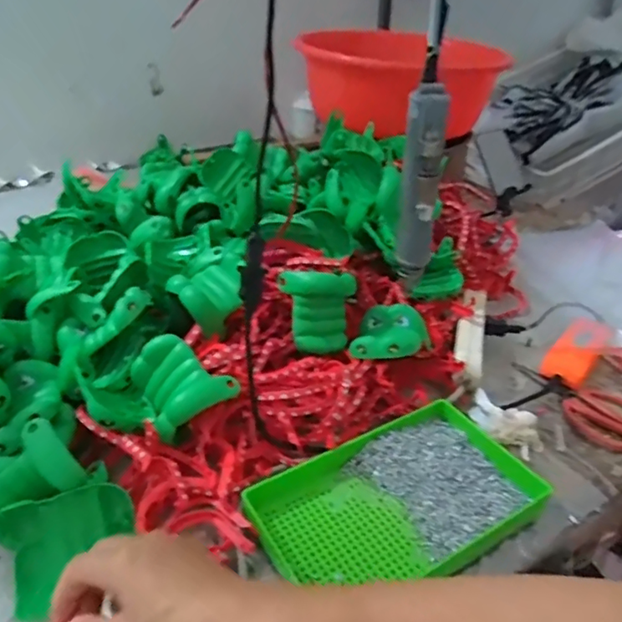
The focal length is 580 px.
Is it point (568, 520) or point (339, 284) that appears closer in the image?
point (568, 520)

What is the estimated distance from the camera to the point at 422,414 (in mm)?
609

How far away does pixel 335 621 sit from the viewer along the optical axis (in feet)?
1.06

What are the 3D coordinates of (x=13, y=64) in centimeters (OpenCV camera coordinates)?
(-64.9, -53.8, 126.9)

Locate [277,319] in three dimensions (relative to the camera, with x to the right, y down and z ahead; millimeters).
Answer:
(-40, 10, 686)

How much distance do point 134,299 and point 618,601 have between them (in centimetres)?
49.8

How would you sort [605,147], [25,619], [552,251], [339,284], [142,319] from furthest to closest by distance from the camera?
[605,147] → [552,251] → [142,319] → [339,284] → [25,619]

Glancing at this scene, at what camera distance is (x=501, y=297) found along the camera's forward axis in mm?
868

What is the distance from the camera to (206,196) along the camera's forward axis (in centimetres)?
92.2

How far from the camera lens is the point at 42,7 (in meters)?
1.25

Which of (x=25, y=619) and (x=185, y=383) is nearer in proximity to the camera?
(x=25, y=619)

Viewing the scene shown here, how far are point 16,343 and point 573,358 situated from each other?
62.0 centimetres

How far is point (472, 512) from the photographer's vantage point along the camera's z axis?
1.668 ft

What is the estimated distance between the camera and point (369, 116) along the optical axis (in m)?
1.05

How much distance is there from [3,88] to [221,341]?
1000mm

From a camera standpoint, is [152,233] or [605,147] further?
[605,147]

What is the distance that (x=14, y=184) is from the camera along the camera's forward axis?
130.5cm

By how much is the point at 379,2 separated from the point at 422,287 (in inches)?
45.95

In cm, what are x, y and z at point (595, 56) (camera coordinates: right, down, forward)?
(116.3, -104.0, 233.8)

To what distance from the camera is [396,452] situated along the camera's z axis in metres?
0.57

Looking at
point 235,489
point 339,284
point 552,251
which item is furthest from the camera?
point 552,251

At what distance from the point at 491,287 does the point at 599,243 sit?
0.968 ft
